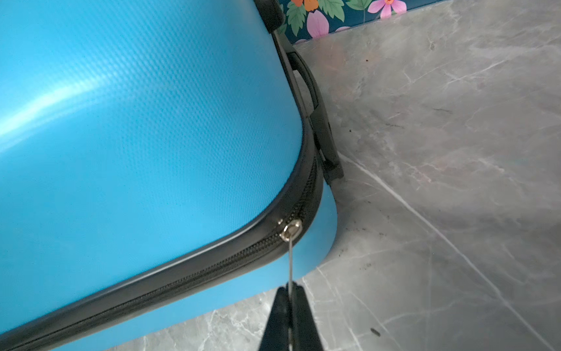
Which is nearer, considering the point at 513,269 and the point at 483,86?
the point at 513,269

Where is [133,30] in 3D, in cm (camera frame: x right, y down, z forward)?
(-3.9, -3.6, 5.9)

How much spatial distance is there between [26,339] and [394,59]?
1.289 ft

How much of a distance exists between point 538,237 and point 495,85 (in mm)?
135

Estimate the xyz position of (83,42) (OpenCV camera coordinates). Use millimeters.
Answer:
(-51, -33, 59)

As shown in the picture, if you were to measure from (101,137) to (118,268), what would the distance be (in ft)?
0.218

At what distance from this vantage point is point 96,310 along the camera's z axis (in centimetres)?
12.3

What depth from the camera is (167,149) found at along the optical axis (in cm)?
7.3

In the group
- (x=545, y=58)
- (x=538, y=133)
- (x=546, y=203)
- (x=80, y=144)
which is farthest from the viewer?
(x=545, y=58)

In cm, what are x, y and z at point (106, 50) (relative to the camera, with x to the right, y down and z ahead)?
(-4.6, -3.1, 6.0)

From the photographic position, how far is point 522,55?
0.198 metres

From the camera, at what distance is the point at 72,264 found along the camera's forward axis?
101 mm

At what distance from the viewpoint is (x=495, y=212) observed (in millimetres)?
154

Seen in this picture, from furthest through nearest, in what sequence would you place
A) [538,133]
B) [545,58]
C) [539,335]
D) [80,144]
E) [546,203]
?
[545,58], [538,133], [546,203], [539,335], [80,144]

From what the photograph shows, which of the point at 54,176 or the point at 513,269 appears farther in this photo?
the point at 513,269

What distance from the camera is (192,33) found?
2.47 inches

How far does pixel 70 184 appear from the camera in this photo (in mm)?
77

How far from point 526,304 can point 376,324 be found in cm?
8.8

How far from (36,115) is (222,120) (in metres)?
0.052

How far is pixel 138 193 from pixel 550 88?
11.87 inches

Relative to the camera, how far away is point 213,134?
0.076 meters

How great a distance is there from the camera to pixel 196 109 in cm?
7.0

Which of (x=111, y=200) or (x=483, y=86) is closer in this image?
(x=111, y=200)
